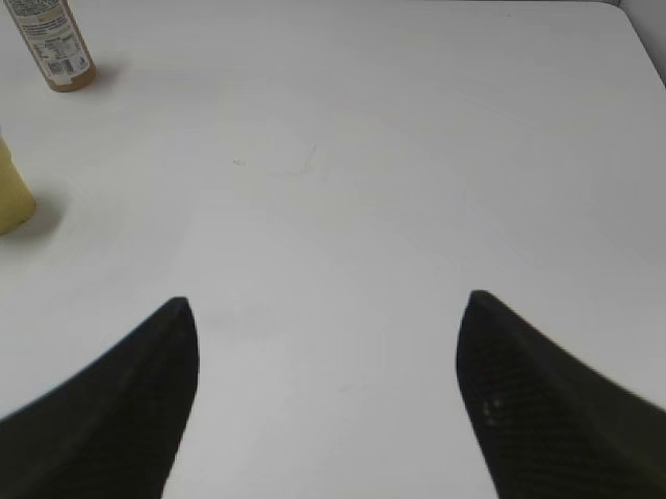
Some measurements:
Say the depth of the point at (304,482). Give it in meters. about 0.297 meters
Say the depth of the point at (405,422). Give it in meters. about 0.316 meters
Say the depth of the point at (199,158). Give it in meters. about 0.458 meters
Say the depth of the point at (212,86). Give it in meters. about 0.518 meters
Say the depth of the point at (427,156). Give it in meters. about 0.452 meters
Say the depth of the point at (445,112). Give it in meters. about 0.486 meters
